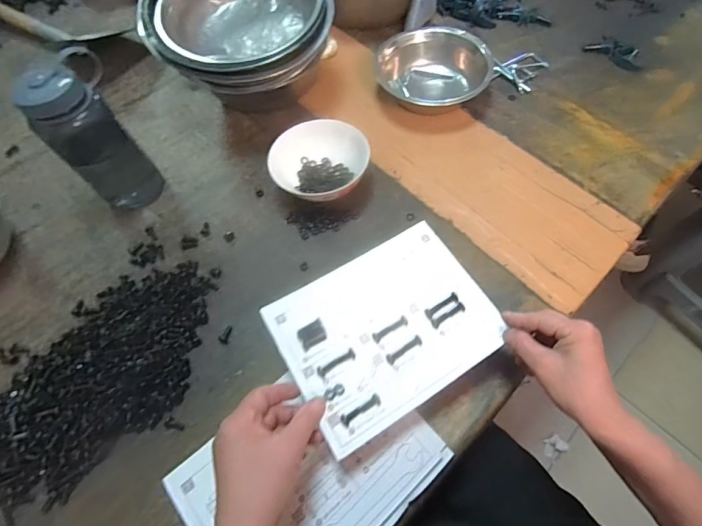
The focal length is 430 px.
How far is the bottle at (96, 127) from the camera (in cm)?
52.5
